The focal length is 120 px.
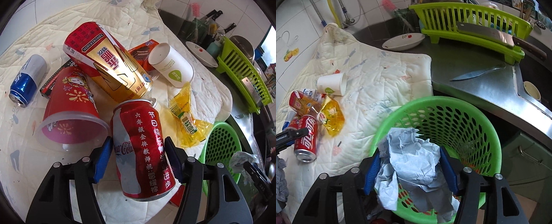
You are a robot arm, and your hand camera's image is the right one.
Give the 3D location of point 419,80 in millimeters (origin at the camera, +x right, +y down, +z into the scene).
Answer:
(12, -74, 265)

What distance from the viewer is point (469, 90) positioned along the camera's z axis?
0.228 meters

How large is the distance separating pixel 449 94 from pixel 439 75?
0.177 feet

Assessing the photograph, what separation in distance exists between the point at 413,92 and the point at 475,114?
156mm

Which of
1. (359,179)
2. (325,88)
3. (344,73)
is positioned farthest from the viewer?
(344,73)

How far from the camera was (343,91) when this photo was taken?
284mm

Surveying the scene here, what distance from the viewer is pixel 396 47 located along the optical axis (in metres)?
0.373

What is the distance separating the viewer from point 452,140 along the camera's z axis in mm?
365

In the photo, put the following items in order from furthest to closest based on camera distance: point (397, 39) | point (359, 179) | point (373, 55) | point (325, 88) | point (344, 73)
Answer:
point (397, 39) → point (373, 55) → point (344, 73) → point (325, 88) → point (359, 179)

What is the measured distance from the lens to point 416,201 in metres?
0.093

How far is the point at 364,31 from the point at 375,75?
0.518m

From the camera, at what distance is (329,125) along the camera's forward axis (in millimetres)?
203

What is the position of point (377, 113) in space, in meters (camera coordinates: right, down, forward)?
(-0.079, 0.002, 0.242)

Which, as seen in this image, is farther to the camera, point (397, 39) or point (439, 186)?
point (397, 39)

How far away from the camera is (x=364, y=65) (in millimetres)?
375

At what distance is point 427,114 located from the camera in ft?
0.981

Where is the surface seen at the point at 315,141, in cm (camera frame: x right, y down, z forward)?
(-24.1, 6.8, 19.5)

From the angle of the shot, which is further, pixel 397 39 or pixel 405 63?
pixel 397 39

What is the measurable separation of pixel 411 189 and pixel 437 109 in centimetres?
21.8

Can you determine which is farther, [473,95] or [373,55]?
[373,55]

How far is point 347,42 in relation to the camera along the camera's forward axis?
419mm

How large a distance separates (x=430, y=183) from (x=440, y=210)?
3.7cm

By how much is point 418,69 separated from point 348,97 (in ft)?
0.666
